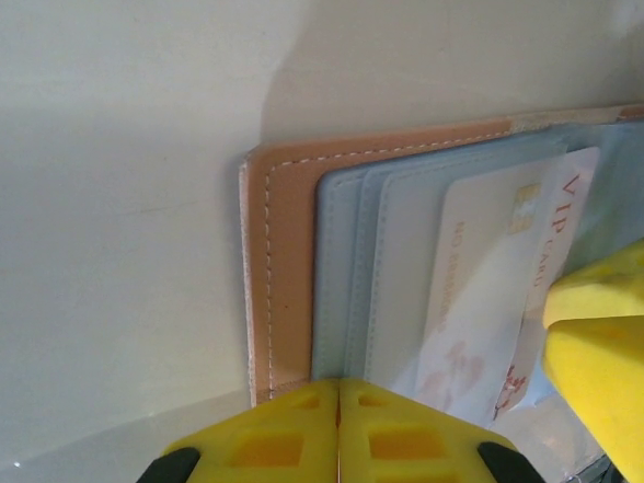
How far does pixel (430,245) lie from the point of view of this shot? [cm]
roughly 8.8 cm
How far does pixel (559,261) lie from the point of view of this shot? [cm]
roughly 11.9 cm
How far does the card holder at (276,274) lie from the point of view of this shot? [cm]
roughly 7.5 cm
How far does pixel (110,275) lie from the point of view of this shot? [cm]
roughly 6.5 cm
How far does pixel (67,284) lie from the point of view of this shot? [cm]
roughly 6.2 cm
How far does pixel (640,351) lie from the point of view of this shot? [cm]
roughly 8.4 cm
